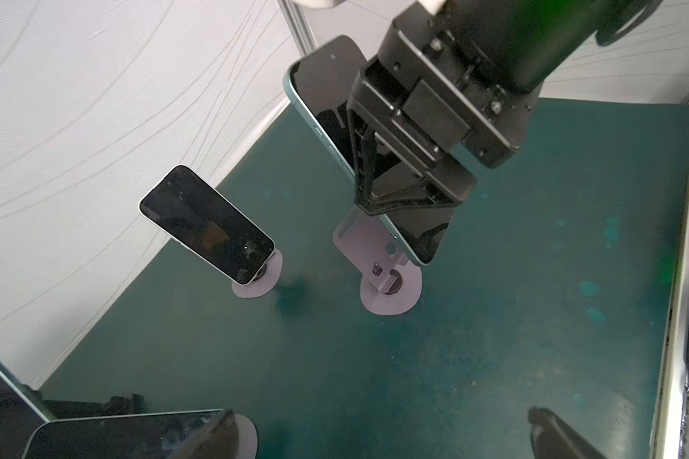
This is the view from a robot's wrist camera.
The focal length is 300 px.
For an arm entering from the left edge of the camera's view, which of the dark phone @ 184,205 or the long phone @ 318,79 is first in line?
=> the dark phone
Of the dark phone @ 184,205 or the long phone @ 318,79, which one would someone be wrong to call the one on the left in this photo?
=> the long phone
